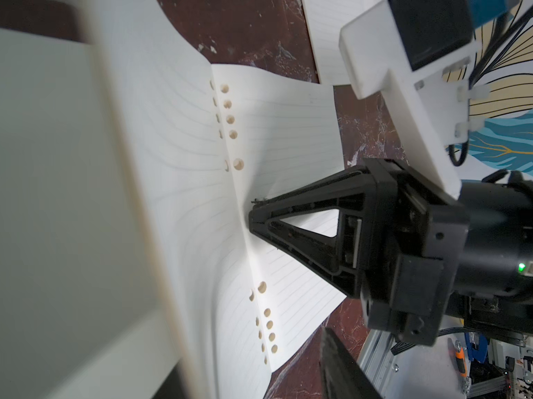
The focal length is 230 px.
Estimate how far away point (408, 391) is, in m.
0.362
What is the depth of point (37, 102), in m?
0.097
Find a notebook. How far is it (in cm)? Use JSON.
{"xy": [230, 134], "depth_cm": 16.6}
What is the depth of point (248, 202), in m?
0.172
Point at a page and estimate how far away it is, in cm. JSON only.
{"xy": [278, 113], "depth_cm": 19.6}
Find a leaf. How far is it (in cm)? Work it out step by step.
Location: (518, 91)
Edge pixels: (511, 74), (519, 110)
Apparent size = √((519 − 511)² + (110 − 74)²) = 37 px
Actual size ≈ 6.6 cm
Depth = focal length × actual size ÷ apparent size = 230 × 6.6 ÷ 37 = 41.0 cm
